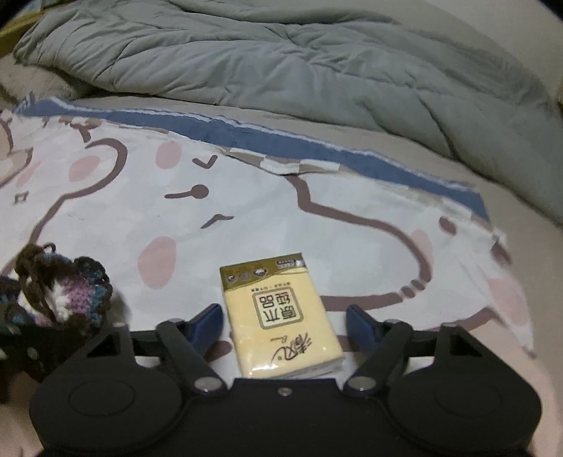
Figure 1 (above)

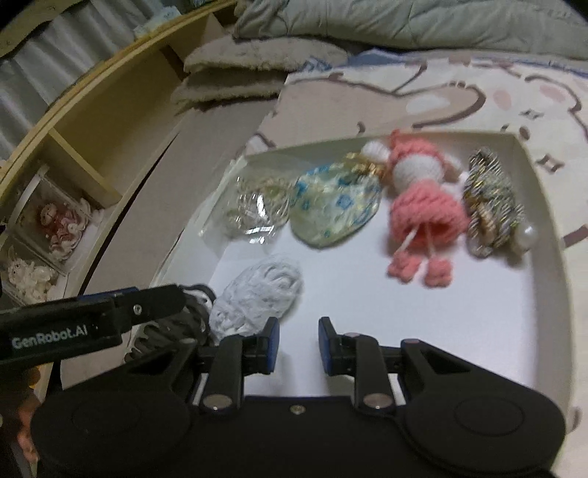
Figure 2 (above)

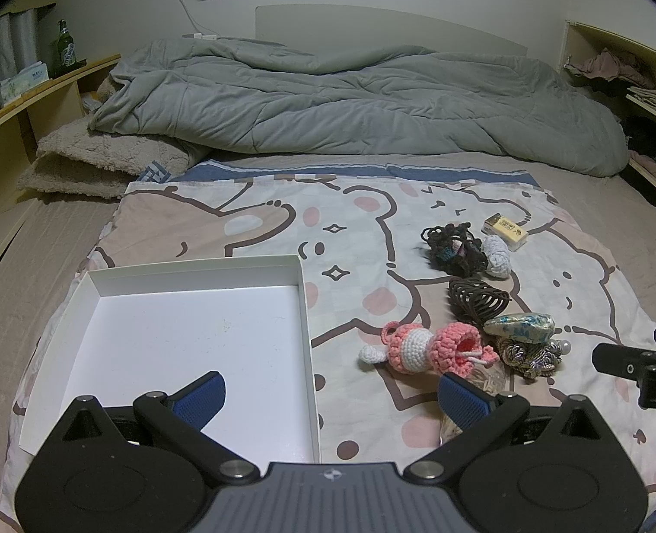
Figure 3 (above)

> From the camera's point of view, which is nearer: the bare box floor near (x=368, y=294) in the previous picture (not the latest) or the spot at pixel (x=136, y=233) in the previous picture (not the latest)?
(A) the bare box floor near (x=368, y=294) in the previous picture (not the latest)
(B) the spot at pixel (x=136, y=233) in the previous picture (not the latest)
(A)
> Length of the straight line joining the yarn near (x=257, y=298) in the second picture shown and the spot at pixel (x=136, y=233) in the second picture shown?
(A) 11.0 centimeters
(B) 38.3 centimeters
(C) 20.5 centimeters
(B)
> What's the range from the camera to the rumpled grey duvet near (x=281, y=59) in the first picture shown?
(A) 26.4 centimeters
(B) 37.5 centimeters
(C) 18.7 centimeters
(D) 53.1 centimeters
(B)
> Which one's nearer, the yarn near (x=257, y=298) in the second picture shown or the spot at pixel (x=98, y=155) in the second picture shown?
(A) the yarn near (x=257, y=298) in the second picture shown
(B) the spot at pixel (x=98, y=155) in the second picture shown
(A)
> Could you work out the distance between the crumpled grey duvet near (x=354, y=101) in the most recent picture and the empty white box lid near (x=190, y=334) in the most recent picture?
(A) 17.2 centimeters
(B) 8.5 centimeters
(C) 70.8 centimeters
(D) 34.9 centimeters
(C)
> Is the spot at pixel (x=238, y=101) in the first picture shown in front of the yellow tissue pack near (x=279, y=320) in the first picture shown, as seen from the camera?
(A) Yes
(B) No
(B)
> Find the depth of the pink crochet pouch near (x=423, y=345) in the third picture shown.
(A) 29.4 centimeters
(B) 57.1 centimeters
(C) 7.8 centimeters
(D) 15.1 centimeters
(A)
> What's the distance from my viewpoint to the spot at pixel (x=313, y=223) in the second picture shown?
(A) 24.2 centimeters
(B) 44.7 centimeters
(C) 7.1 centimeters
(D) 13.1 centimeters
(A)
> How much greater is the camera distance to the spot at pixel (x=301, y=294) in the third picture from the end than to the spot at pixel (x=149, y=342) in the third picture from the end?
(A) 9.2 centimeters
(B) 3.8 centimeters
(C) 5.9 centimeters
(C)
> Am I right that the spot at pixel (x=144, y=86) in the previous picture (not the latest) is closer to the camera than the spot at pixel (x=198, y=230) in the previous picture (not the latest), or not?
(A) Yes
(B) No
(B)
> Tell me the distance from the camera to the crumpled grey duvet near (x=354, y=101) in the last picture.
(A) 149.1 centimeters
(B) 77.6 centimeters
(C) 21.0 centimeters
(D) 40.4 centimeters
(B)
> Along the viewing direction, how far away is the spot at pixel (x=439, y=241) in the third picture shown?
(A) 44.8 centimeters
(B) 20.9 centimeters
(A)
